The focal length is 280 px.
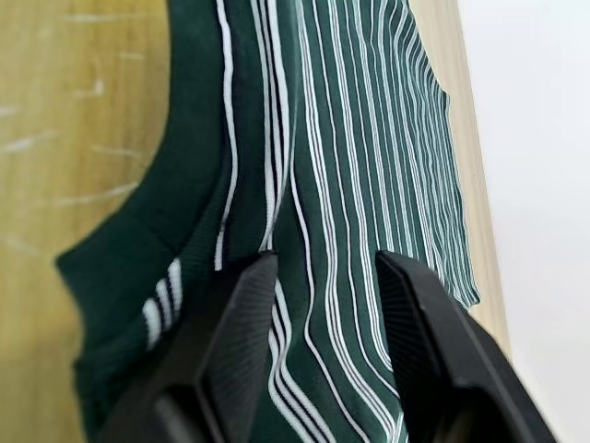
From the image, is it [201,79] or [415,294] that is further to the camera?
[201,79]

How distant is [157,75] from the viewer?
8.7cm

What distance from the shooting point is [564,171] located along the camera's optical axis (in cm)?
51.3

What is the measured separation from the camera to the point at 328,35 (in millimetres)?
164

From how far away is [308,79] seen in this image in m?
0.140

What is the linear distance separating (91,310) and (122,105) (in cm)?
5.8

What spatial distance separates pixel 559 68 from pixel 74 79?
74.3cm

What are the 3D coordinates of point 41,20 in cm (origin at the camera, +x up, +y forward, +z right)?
(5.6, 6.9, -6.6)

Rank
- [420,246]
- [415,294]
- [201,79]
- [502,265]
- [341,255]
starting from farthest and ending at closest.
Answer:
[502,265] > [420,246] > [341,255] > [201,79] > [415,294]

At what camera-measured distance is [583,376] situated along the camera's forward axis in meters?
0.515

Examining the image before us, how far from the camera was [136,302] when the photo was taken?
2.80 inches

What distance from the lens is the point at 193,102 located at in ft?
0.303

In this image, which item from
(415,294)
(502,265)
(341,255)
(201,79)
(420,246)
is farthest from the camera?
(502,265)

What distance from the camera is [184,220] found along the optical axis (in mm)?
82

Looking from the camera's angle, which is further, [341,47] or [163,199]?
[341,47]

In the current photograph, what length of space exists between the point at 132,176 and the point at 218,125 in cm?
3.3

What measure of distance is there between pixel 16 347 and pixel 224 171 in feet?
0.223

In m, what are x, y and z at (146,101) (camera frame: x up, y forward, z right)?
(0.041, 0.085, -0.045)

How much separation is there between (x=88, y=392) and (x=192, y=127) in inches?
3.05

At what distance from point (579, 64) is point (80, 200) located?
0.760 m

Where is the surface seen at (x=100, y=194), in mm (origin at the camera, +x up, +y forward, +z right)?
(12, 76, -53)

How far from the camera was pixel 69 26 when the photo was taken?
0.074m

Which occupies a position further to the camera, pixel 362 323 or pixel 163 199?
pixel 362 323
